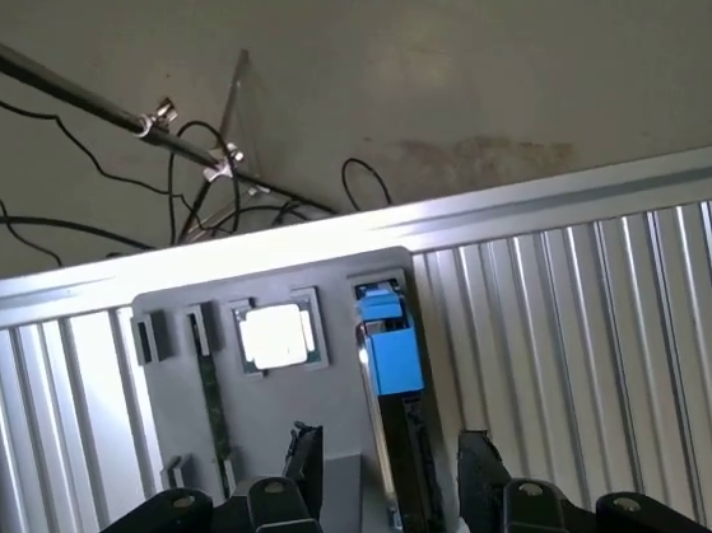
(1) Which is closer to where the photo was taken from, the disk near column 391, row 360 or the spot at pixel column 627, row 83? Use a full sentence.
Solution: Between the disk near column 391, row 360 and the spot at pixel column 627, row 83, the one that comes first in depth is the disk near column 391, row 360.
(2) The spot at pixel column 539, row 47 closer than the spot at pixel column 233, row 380? Reply YES or NO.
Solution: NO
(3) camera to the spot at pixel column 119, row 388 distance pls
Use a full sentence.
Solution: The camera is separated from the spot at pixel column 119, row 388 by 37 cm.
(4) is the spot at pixel column 372, row 138 further away than 260 cm from cam
Reply YES or NO.
Solution: NO
(5) distance from camera to the spot at pixel column 526, row 158? Use a full sentence.
Solution: The spot at pixel column 526, row 158 appears at a camera distance of 119 cm.
